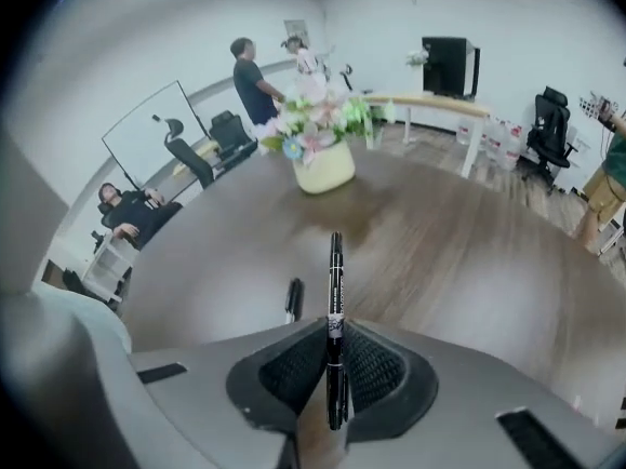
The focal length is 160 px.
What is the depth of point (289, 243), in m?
0.261
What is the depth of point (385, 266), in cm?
20.7
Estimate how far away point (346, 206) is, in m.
0.287
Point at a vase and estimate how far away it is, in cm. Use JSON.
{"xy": [332, 168], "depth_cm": 29.5}
